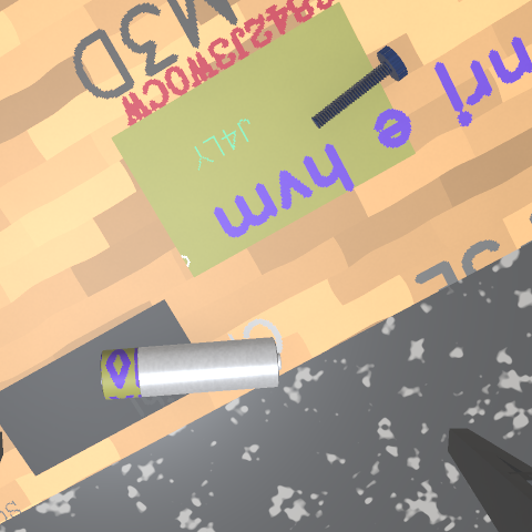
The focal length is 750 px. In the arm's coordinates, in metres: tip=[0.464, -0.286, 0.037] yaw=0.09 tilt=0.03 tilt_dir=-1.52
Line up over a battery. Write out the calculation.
Battery: at (190, 368)
Where the gripper would land: (211, 345)
Error right in the image: about -0.006 m
Error up in the image: about -0.004 m
Image right, in the arm's axes = (cos(yaw), sin(yaw)) = (cos(0.09), sin(0.09)) = (0.996, 0.090)
Image up, in the arm's axes = (-sin(yaw), cos(yaw)) = (-0.090, 0.996)
Move = error right * image right + error up * image up = -0.006 * (0.996, 0.090) + (-0.004) * (-0.090, 0.996) = (-0.006, -0.005) m
Target = tip + move = (0.464, -0.286) + (-0.006, -0.005) = (0.458, -0.291) m
Distance to move = sqrt((-0.006)^2 + (-0.005)^2) = 0.008 m
Lined up already (within 0.02 m)? 0.008 < 0.02, so yes
